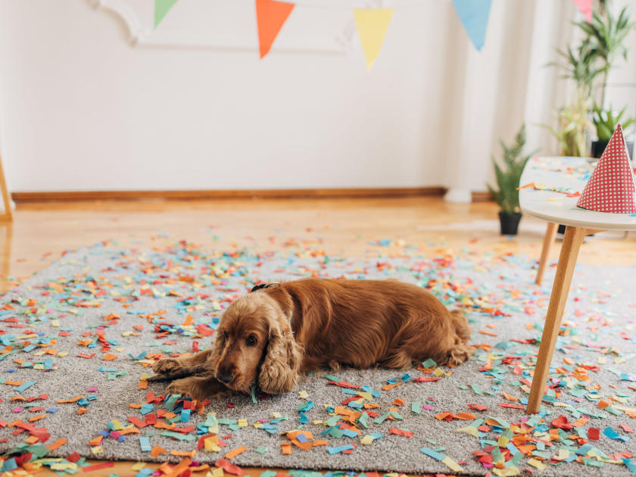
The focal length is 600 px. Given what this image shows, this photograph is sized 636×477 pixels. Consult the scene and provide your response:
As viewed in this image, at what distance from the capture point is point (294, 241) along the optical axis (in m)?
3.54

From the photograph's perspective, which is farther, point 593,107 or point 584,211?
point 593,107

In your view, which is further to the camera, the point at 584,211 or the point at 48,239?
the point at 48,239

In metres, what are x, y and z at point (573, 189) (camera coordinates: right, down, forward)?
(0.87, -0.17, 2.04)

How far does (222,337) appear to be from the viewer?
65.6 inches

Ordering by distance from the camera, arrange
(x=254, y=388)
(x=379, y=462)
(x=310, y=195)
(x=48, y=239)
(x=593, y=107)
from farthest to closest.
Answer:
(x=310, y=195) → (x=593, y=107) → (x=48, y=239) → (x=254, y=388) → (x=379, y=462)

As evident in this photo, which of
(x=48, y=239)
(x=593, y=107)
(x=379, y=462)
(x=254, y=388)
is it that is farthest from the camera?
(x=593, y=107)

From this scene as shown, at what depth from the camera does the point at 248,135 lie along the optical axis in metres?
4.69

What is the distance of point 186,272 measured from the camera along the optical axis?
2.89 meters

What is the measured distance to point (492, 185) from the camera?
4.91m

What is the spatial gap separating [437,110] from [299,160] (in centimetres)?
120

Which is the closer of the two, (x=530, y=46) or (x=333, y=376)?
(x=333, y=376)

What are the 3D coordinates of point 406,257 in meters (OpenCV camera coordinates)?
(0.48, 0.10, 3.28)

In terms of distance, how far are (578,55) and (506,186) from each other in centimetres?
136

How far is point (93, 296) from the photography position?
2532 mm

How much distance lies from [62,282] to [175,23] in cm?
242

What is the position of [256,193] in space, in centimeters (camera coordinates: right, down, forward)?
(-49, -36, 479)

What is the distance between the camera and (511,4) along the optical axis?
461cm

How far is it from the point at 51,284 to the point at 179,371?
1.15 metres

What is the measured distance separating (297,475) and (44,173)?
380 cm

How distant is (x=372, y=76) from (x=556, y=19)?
1418mm

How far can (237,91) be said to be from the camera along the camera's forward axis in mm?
4588

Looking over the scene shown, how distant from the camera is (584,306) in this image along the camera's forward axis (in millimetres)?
2576
